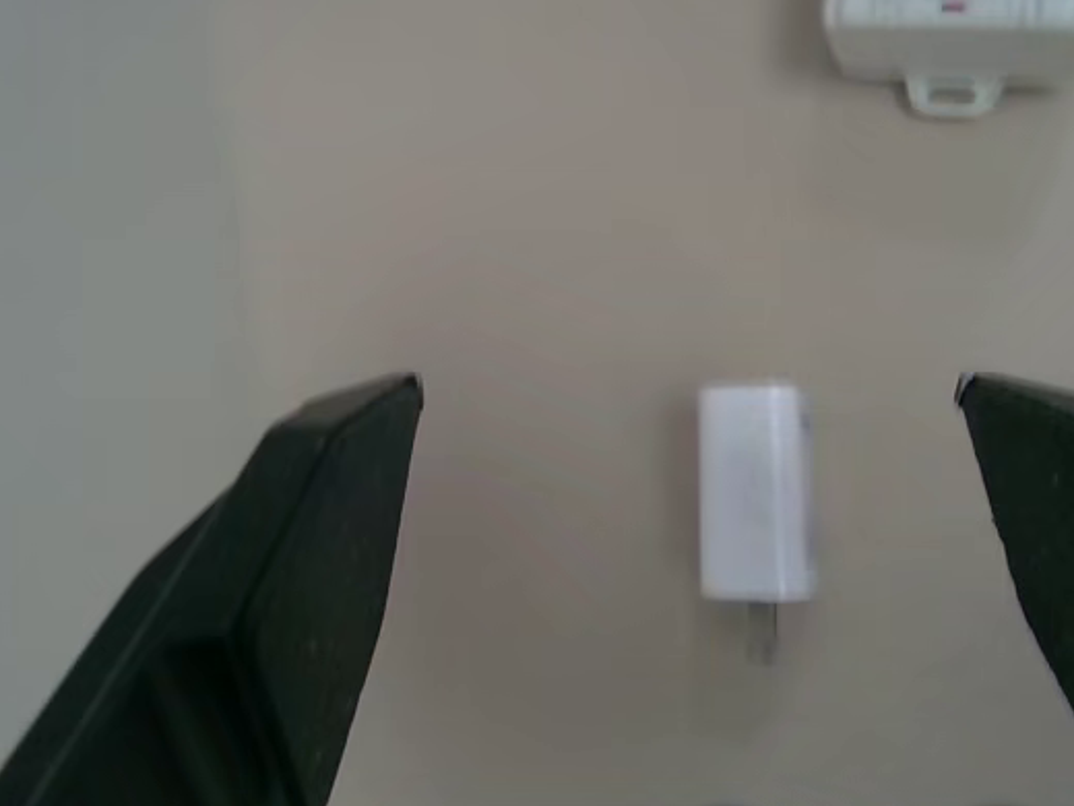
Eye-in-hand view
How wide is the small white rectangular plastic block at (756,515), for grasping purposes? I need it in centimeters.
Maybe 2.3 centimeters.
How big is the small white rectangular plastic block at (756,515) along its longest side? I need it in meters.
Roughly 0.044 meters at its longest.
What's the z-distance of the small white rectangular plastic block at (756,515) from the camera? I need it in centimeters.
That's 16.9 centimeters.
